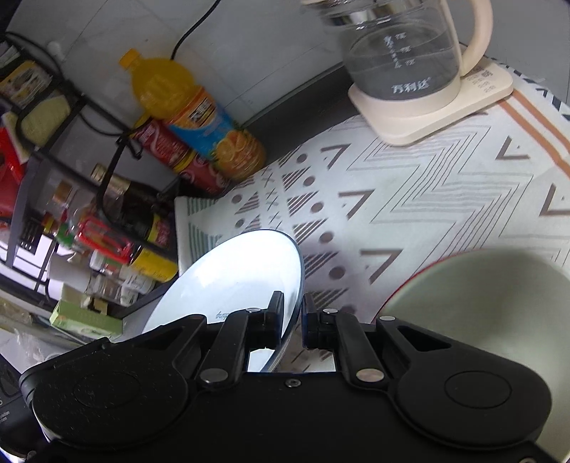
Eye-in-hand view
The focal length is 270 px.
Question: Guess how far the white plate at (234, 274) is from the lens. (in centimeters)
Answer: 20 cm

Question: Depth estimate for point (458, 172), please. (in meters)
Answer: 0.23 m

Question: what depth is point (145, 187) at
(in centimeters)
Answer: 40 cm

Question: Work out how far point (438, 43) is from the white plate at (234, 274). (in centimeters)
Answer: 29 cm

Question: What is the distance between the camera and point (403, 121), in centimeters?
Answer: 27 cm

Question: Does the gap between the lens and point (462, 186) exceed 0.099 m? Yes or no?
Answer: yes

